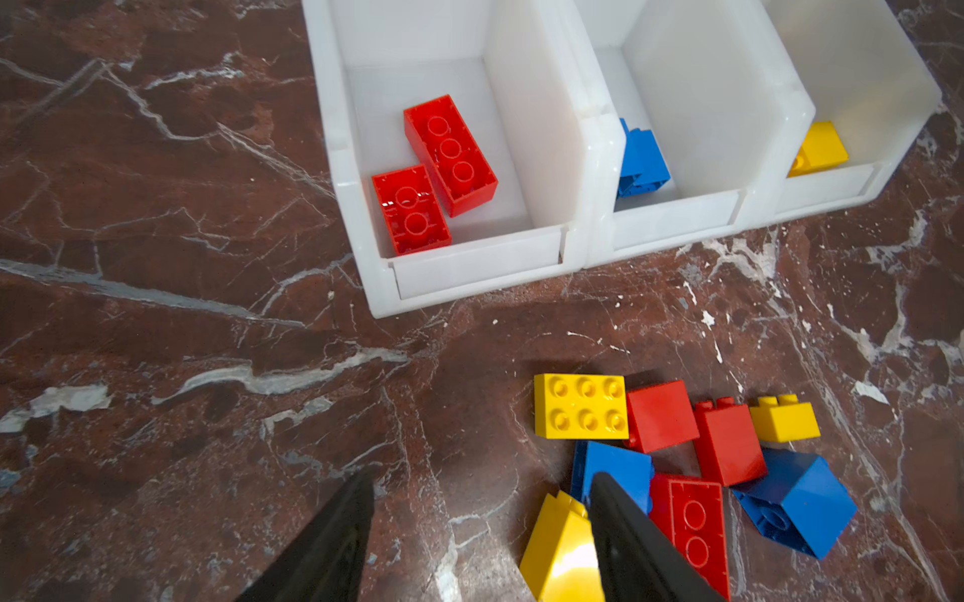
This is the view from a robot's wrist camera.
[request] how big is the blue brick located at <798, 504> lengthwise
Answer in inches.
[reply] 2.1
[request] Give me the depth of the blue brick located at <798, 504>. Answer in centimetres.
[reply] 18.2
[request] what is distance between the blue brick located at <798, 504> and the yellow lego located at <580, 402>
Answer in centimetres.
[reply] 12.7
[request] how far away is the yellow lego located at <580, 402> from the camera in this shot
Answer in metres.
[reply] 0.187
